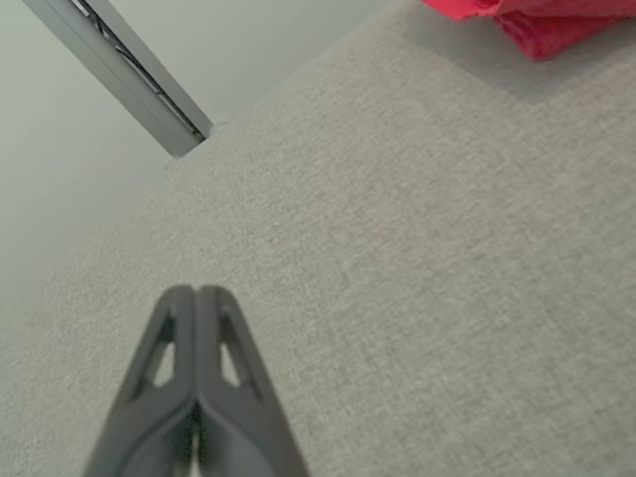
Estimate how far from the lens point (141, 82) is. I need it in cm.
Around 69.7cm
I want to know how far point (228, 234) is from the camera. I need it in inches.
Around 12.7in
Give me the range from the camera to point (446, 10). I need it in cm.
Around 27.9cm
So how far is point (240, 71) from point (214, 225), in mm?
Around 420mm
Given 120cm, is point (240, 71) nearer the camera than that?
Yep
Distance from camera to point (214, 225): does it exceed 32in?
Nope
